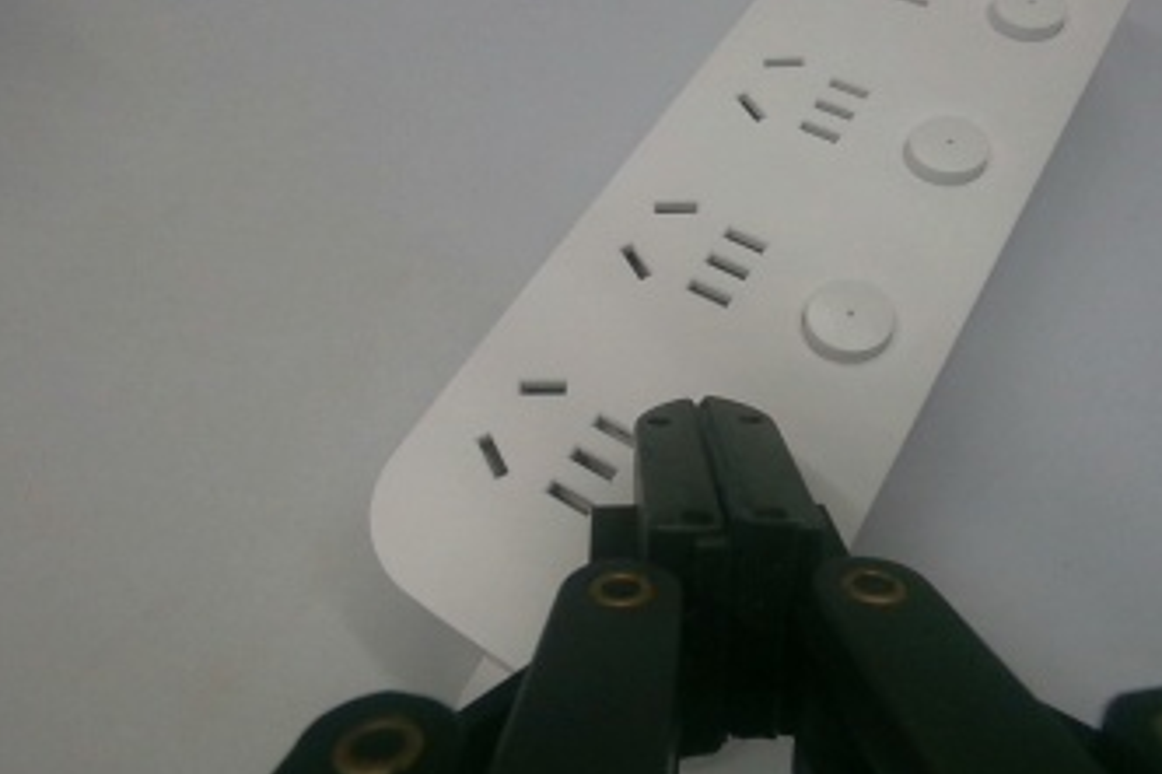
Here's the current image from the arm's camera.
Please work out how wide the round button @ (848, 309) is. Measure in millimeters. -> 14
